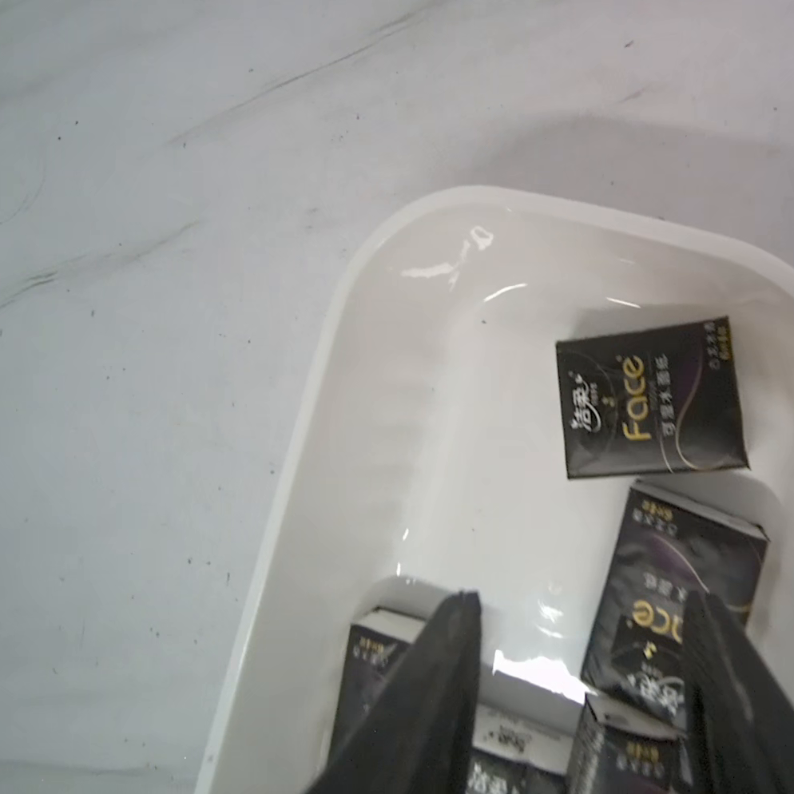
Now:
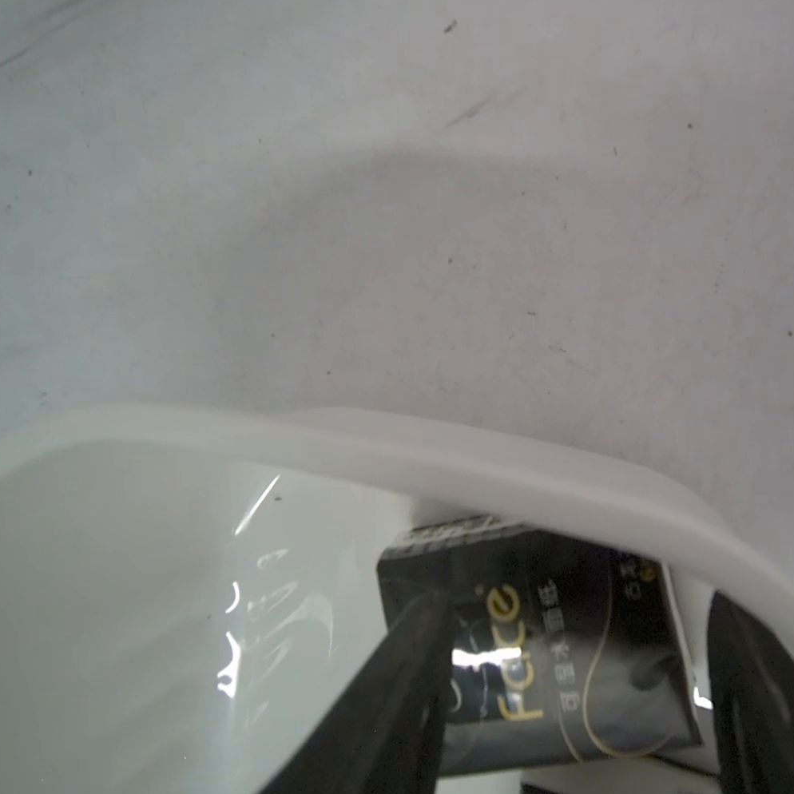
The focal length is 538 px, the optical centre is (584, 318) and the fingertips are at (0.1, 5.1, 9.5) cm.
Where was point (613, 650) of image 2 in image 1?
[699, 398]
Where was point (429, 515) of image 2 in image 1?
[587, 326]
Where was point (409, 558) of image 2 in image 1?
[576, 341]
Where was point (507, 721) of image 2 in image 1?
[627, 440]
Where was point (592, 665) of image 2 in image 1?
[684, 407]
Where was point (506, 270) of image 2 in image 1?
[647, 190]
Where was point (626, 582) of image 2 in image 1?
[711, 359]
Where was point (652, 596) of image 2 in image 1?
[726, 369]
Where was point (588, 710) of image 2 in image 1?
[679, 436]
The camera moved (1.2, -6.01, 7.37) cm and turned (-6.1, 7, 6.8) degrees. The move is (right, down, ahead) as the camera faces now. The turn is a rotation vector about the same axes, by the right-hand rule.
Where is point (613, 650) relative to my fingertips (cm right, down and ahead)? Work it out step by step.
In image 1: (699, 398)
Lens distortion: small
With the camera's turn undone = (699, 398) rotated by (6.1, -7, -6.8) degrees = (636, 329)
Shift in y = 329 - 650 = -321 px
Pixels from centre = 329 - 318 = 11 px
Depth = (focal length * move down - pixels from centre * move ahead) / shift = (538 * (-6.01) - 11 * 7.37) / (-321) = (-3233.38 - 81.07) / (-321) = -3314.45 / (-321) = 10.3 cm
Right of the camera: about 0.6 cm
Down from the camera: about 5.9 cm
Offset = (right, down, depth) - fingertips = (0.6, 5.9, 10.3) - (0.1, 5.1, 9.5) = (0.5, 0.8, 0.8) cm
Is that point where the fingertips would close? maybe
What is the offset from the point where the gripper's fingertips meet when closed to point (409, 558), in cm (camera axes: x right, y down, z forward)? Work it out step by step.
In image 1: (576, 341)
Lens distortion: small
With the camera's turn undone = (576, 341) rotated by (6.1, -7, -6.8) degrees = (509, 288)
Shift in y = 288 - 558 = -270 px
Pixels from centre = 288 - 318 = -30 px
Depth = (focal length * move down - pixels from centre * move ahead) / shift = (538 * (-6.01) - (-30) * 7.37) / (-270) = (-3233.38 - (-221.1)) / (-270) = -3012.28 / (-270) = 11.2 cm
Right of the camera: about -3.6 cm
Down from the camera: about 4.6 cm
Offset = (right, down, depth) - fingertips = (-3.6, 4.6, 11.2) - (0.1, 5.1, 9.5) = (-3.7, -0.5, 1.7) cm
Is that point where the fingertips would close? no
